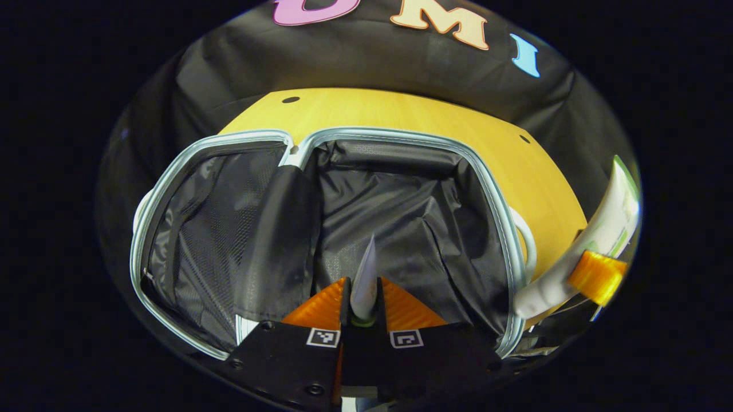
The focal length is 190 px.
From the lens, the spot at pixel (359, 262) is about 18.4cm away.
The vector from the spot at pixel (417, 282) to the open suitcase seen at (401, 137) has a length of 18.9cm.
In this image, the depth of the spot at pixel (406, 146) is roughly 21.3cm.
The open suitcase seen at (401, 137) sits 20.4cm from the camera.
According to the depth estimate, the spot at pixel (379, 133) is 20.2cm from the camera.
